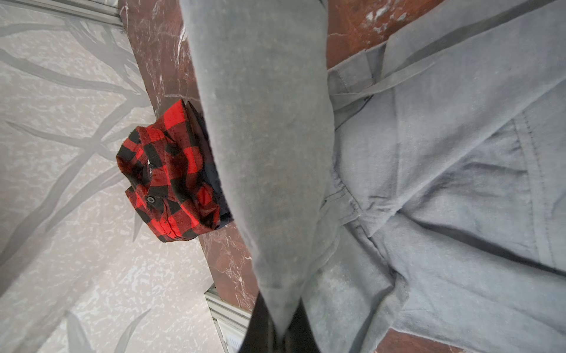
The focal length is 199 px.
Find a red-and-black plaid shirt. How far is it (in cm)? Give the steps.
Position in the image: (171, 174)
Edges: (155, 123), (189, 240)
Apparent size = sqrt((189 - 155)^2 + (240 - 123)^2) = 122 px
Physical size ≈ 19.8 cm
Distance from the camera = focal length * physical size / apparent size = 199 * 19.8 / 122 = 32.3 cm
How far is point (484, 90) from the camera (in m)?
0.12
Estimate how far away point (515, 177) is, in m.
0.13
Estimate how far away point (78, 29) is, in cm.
46.1
